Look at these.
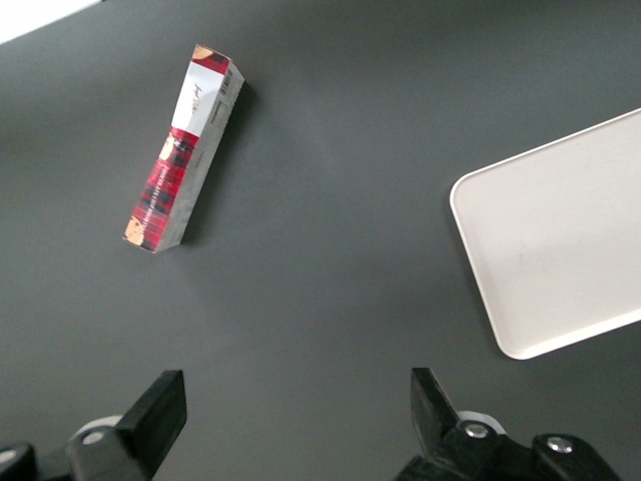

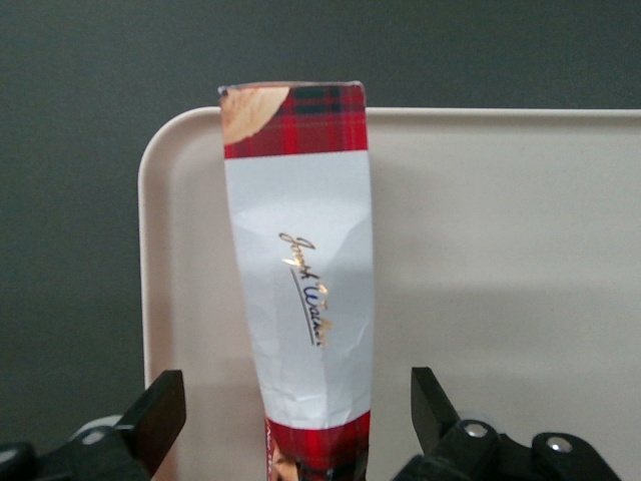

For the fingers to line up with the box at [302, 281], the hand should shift 6 mm right.
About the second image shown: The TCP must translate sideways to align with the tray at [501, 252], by 99 mm right.
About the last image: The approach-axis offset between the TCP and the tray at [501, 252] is 33 mm.
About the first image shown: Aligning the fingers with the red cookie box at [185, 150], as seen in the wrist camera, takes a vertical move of 113 mm up.
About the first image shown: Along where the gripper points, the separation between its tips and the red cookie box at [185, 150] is 288 mm.
